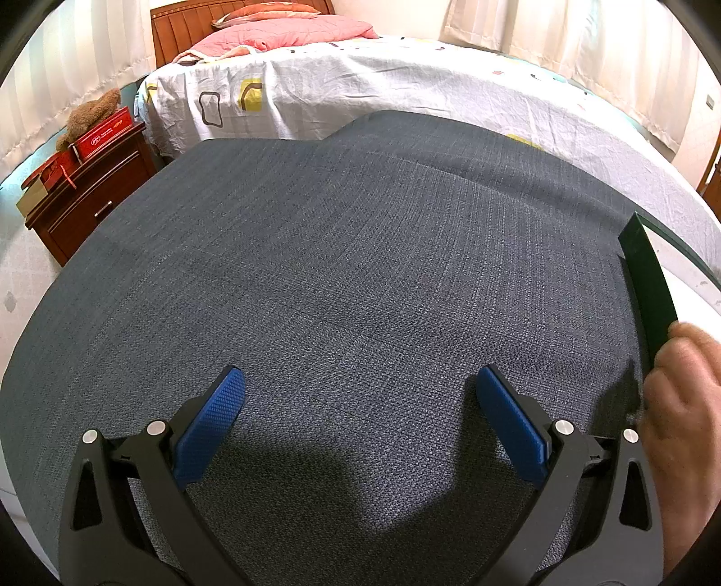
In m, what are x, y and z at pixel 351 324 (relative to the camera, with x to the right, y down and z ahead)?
(-0.004, 0.016, 0.128)

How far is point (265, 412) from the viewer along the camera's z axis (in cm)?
10.3

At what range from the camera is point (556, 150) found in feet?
1.000

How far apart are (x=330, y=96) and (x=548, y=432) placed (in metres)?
0.548

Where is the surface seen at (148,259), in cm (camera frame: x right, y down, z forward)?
(-15.2, -2.2, 15.5)

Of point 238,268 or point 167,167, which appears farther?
point 167,167

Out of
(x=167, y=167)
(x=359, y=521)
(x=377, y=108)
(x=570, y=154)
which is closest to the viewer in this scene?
(x=359, y=521)

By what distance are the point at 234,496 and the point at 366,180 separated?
0.691 ft

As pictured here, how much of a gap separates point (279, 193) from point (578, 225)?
257mm

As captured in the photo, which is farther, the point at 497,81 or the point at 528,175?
the point at 497,81

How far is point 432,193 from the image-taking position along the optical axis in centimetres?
19.0

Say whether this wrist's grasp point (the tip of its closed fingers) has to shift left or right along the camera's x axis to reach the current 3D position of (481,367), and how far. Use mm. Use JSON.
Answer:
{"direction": "right", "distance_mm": 55}

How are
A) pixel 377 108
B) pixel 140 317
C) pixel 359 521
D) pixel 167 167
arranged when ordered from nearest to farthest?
1. pixel 359 521
2. pixel 140 317
3. pixel 167 167
4. pixel 377 108

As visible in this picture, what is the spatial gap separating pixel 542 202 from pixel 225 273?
0.863 ft

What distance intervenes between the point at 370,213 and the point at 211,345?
12.2 cm

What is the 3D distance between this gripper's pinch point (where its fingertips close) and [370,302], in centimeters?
3.0

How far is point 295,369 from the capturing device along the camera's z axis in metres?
0.115

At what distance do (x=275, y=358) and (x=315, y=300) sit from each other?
3.5cm

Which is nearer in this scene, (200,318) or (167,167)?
(200,318)

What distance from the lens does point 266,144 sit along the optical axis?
0.802 ft

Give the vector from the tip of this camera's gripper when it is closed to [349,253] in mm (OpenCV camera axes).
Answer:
(-6, -56, 24)

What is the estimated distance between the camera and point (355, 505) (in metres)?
0.082

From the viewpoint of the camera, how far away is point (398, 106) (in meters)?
0.382

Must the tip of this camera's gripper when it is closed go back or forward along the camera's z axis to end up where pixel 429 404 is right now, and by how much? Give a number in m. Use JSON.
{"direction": "back", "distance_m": 0.024}

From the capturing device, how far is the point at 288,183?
0.198m

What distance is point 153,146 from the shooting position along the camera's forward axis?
29.00 inches

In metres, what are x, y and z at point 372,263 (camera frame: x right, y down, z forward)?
(0.007, -0.015, 0.150)
